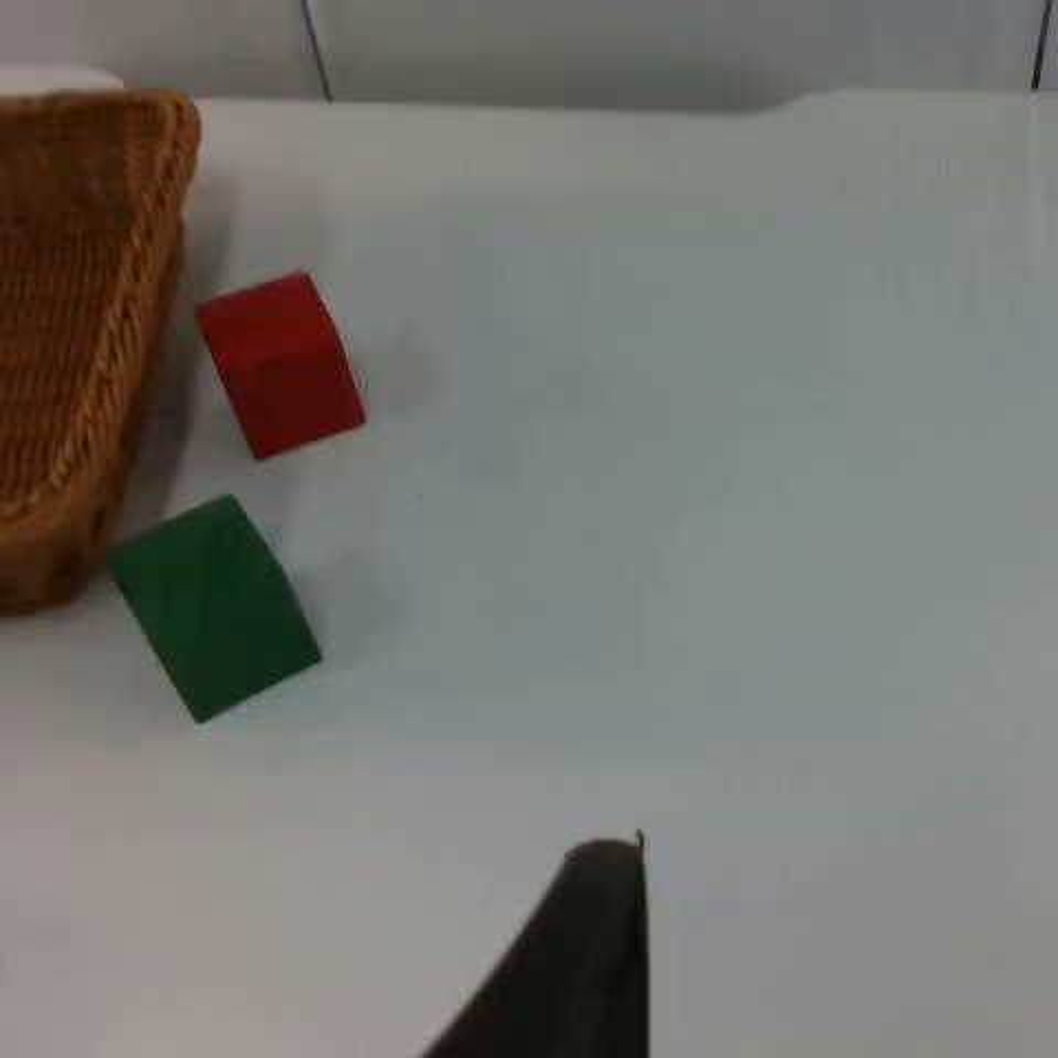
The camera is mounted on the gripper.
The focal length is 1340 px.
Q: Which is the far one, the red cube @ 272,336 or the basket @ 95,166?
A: the basket
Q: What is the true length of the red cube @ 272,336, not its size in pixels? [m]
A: 0.066 metres
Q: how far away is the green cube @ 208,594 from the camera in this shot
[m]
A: 0.456 metres
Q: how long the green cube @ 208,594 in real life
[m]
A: 0.067 metres
